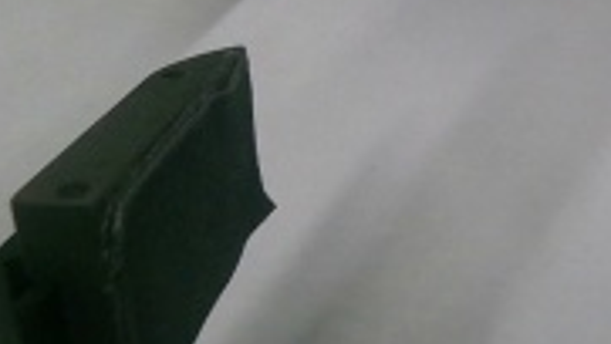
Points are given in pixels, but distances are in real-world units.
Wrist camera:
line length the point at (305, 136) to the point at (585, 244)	2.3 inches.
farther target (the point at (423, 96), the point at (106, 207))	The point at (423, 96).
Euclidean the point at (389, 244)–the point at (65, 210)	3.1 inches.
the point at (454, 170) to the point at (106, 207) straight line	3.5 inches.
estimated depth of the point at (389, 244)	5.5 inches.
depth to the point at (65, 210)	2.7 inches.
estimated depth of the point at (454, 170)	5.7 inches.
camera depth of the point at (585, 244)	5.5 inches.
